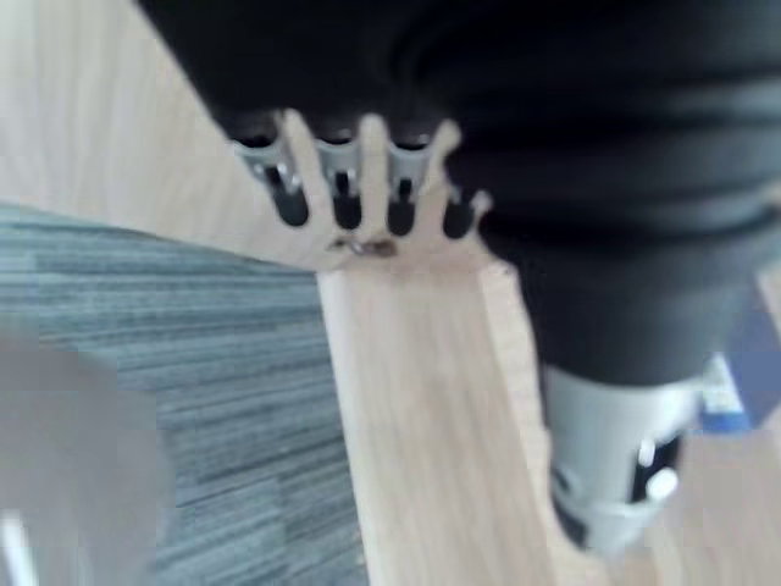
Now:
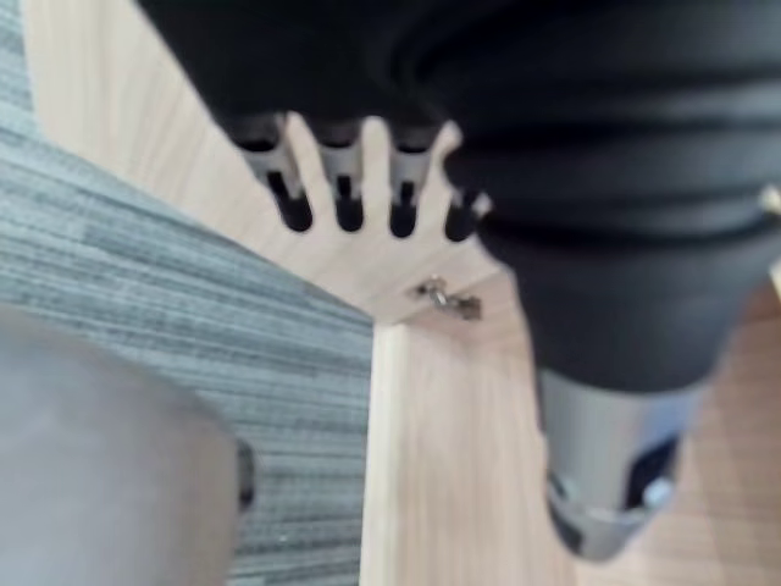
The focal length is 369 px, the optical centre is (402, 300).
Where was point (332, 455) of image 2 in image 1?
[306, 385]
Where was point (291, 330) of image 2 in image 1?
[243, 297]
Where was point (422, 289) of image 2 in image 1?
[340, 243]
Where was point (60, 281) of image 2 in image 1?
[34, 309]
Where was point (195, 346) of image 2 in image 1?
[166, 331]
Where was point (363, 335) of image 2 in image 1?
[308, 284]
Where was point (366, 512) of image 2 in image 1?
[343, 421]
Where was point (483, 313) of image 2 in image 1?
[398, 249]
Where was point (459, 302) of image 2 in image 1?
[374, 246]
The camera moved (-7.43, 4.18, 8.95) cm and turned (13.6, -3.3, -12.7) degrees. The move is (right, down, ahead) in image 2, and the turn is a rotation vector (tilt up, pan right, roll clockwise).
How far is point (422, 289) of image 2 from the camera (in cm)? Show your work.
Same point in image 1: (340, 243)
Lens distortion: small
Without the rotation = (340, 243) rotated by (-13.6, 3.3, 12.7) degrees = (366, 321)
Shift in x = 366 − 422 = -56 px
Pixels from centre = 366 − 402 = -36 px
Depth = (focal length × move right − pixels from centre × move ahead) ÷ shift = (369 × (-7.43) − (-36) × 8.95) ÷ (-56) = (-2741.67 − (-322.2)) ÷ (-56) = -2419.47 ÷ (-56) = 43.2 cm
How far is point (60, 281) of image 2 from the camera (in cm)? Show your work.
Same point in image 1: (34, 309)
Lens distortion: small
Without the rotation = (34, 309) rotated by (-13.6, 3.3, 12.7) degrees = (69, 318)
Shift in y = 318 − 281 = 37 px
Pixels from centre = 318 − 300 = 18 px
Depth = (focal length × move down − pixels from centre × move ahead) ÷ shift = (369 × 4.18 − 18 × 8.95) ÷ 37 = (1542.42 − 161.1) ÷ 37 = 1381.32 ÷ 37 = 37.3 cm
